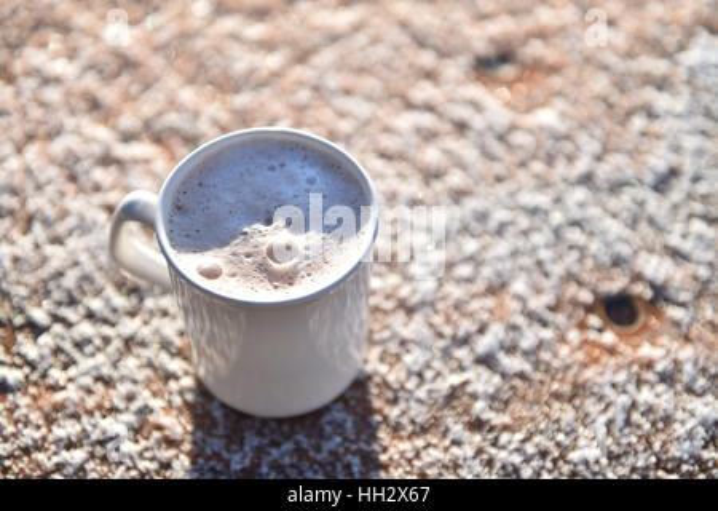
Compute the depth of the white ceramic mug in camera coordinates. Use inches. 17 in
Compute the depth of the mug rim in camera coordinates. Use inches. 18 in
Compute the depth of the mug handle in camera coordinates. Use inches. 19 in
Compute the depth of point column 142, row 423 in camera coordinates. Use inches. 20 in
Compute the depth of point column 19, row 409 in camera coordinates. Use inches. 20 in
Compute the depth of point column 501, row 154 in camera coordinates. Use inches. 23 in
